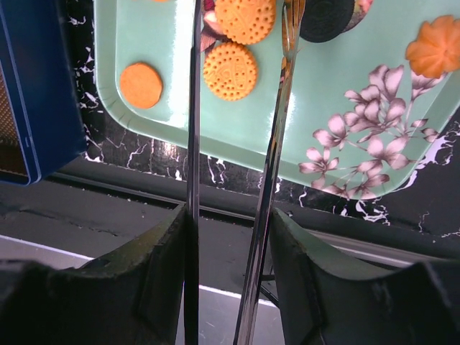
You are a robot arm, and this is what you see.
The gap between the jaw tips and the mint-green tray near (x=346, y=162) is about 17.3 cm.
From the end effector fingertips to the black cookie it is 16.4 cm.
